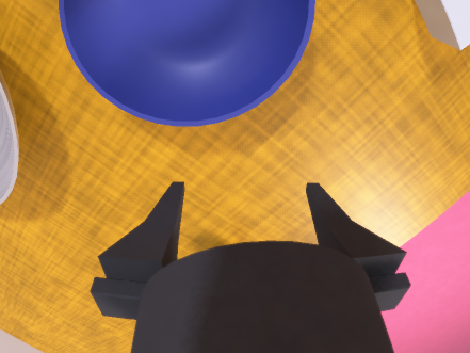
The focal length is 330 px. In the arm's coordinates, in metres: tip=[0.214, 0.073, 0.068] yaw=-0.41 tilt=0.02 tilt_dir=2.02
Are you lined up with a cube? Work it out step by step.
Cube: at (455, 6)
Spot straight below the gripper: (241, 109)
Gap right in the image ≈ 0.109 m
Gap up in the image ≈ 0.080 m
Image right, in the arm's axes = (cos(yaw), sin(yaw)) = (cos(-0.41), sin(-0.41)) = (0.917, -0.399)
Image up, in the arm's axes = (-sin(yaw), cos(yaw)) = (0.399, 0.917)
Move = gap right × image right + gap up × image up = 0.109 × (0.917, -0.399) + 0.080 × (0.399, 0.917) = (0.132, 0.030) m
New position = tip + move = (0.214, 0.073) + (0.132, 0.030) = (0.346, 0.103) m
Distance to move = √(0.132² + 0.030²) = 0.135 m
Lined up (within 0.02 m)? 0.135 ≥ 0.02, so no
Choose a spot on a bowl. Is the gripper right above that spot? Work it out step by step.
Bowl: at (187, 1)
Spot straight below the gripper: (241, 109)
Gap right in the image ≈ -0.031 m
Gap up in the image ≈ 0.065 m
Image right, in the arm's axes = (cos(yaw), sin(yaw)) = (cos(-0.41), sin(-0.41)) = (0.917, -0.399)
Image up, in the arm's axes = (-sin(yaw), cos(yaw)) = (0.399, 0.917)
Move = gap right × image right + gap up × image up = -0.031 × (0.917, -0.399) + 0.065 × (0.399, 0.917) = (-0.002, 0.072) m
New position = tip + move = (0.214, 0.073) + (-0.002, 0.072) = (0.212, 0.145) m
Distance to move = √((-0.002)² + 0.072²) = 0.072 m
Lined up (within 0.02 m)? 0.072 ≥ 0.02, so no
